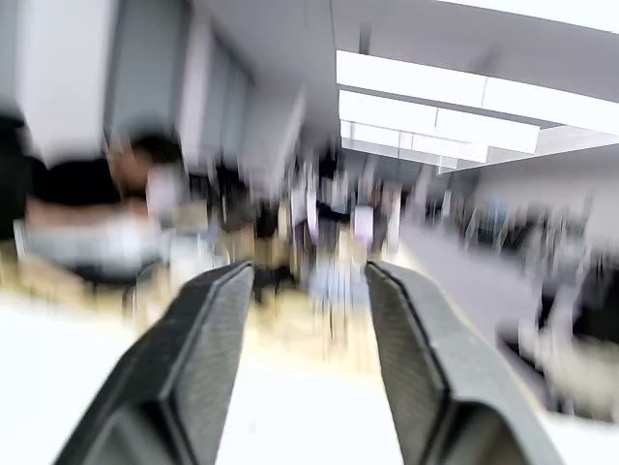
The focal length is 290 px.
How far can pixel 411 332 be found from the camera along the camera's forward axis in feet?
0.208

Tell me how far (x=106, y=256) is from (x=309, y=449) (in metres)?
0.589

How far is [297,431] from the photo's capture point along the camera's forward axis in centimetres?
36.9

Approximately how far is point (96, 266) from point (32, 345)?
27.8 cm

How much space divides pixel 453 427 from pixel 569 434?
0.617 m

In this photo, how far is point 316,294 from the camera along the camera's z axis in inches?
31.61

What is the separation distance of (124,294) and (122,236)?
0.441 ft

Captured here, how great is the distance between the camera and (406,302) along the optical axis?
6.9 cm

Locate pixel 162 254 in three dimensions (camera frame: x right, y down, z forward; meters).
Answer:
(-0.387, 0.013, 0.773)

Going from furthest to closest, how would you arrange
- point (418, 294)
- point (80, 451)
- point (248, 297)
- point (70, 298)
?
point (70, 298)
point (248, 297)
point (418, 294)
point (80, 451)

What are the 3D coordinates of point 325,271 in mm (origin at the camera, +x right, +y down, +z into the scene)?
(55, 75, 987)

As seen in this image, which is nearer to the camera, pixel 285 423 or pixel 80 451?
pixel 80 451

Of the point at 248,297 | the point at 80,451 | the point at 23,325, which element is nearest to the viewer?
the point at 80,451

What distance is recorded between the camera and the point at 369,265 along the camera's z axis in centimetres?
9.5

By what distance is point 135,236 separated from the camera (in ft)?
2.236

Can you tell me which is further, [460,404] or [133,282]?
[133,282]

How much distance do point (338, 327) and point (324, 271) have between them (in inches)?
13.57

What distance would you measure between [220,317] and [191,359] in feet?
0.053

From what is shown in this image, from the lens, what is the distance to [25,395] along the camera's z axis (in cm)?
34.0

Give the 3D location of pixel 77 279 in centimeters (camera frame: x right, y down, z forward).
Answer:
(-48.3, 6.3, 61.3)

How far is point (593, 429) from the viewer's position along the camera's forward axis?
47.7cm

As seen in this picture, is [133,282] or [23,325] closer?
[23,325]

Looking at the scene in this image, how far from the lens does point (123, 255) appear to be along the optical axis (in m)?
0.667
